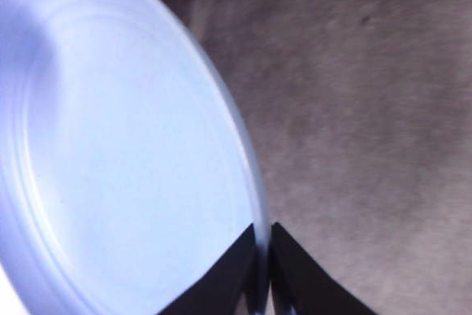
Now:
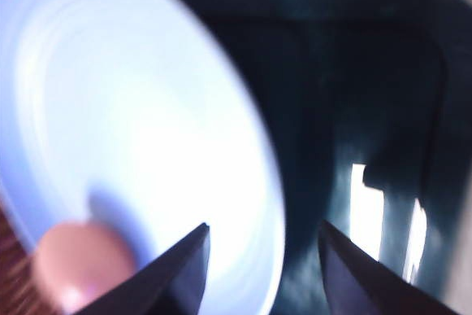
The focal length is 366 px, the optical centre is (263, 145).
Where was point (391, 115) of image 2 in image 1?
out of view
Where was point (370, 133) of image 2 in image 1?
out of view
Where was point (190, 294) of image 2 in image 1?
on the gripper
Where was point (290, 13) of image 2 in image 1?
out of view
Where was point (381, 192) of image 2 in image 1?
out of view
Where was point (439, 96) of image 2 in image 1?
out of view
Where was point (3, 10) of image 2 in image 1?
out of view
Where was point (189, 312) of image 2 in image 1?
on the gripper
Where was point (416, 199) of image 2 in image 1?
out of view
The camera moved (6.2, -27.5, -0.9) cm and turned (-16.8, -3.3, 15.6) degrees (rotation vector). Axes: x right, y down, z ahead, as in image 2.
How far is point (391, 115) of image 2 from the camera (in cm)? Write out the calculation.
Same point in image 1: out of view, so can't triangulate
Estimated depth ≈ 12.4 cm
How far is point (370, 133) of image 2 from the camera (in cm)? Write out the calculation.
Same point in image 1: out of view, so can't triangulate
Estimated depth ≈ 13.0 cm
